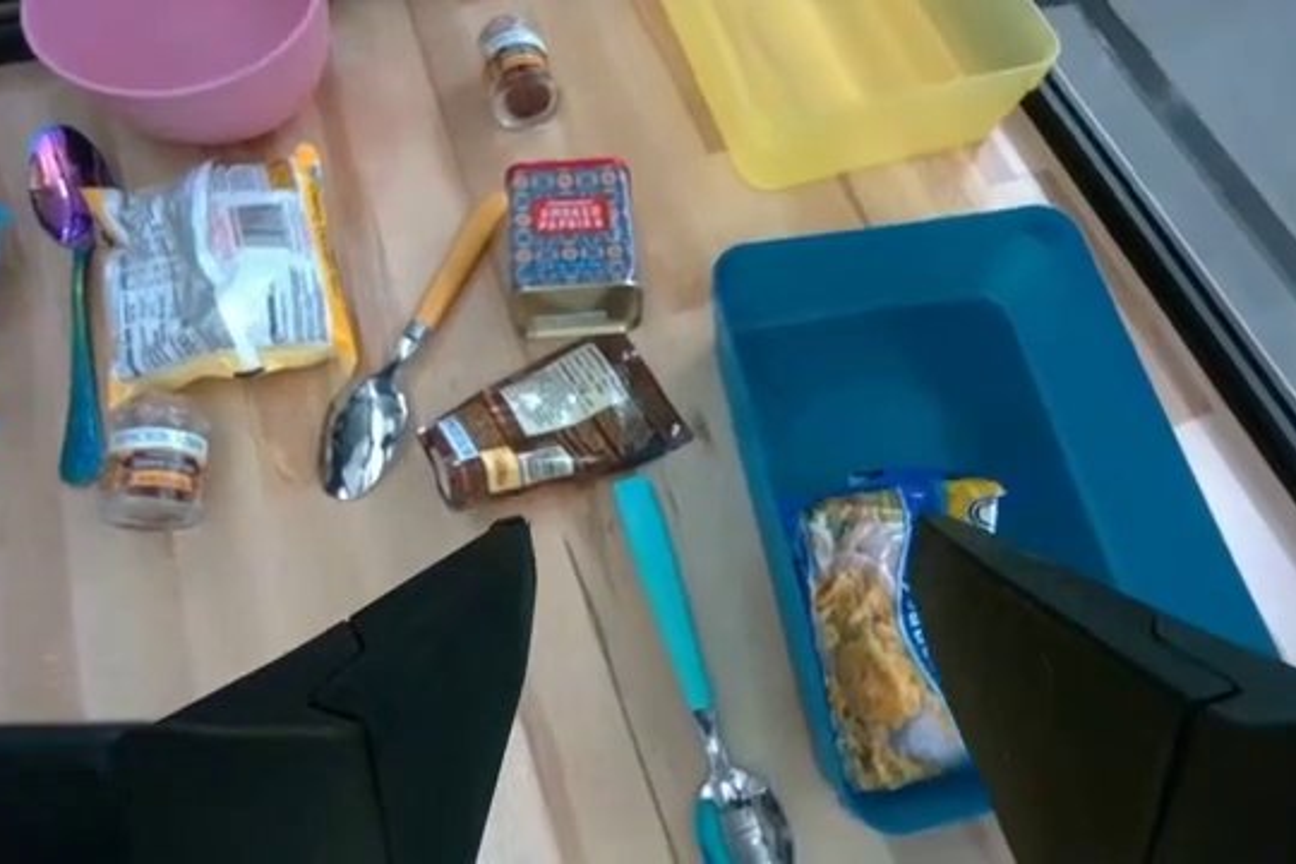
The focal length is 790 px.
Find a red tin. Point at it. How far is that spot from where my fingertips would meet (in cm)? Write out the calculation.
Where the fingertips would meet: pixel (743, 560), depth ≈ 10.9 cm
Red tin: pixel (565, 241), depth ≈ 39.1 cm
Forward = object depth − fingertip depth = 39.1 − 10.9 = 28.2 cm
Right of the fingertips ≈ -6.1 cm
Down from the fingertips ≈ -11.1 cm
Total distance = √(forward² + right² + down²) = √(28.2² + (-6.1)² + (-11.1)²) = 30.9 cm
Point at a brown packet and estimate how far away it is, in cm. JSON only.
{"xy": [553, 430], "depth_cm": 38.1}
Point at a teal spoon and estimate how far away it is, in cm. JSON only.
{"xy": [678, 637], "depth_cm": 35.4}
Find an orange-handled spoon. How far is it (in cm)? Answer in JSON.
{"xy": [423, 313], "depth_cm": 41.1}
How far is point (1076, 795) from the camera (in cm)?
7.9
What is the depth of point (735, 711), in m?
0.351
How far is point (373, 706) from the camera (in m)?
0.060
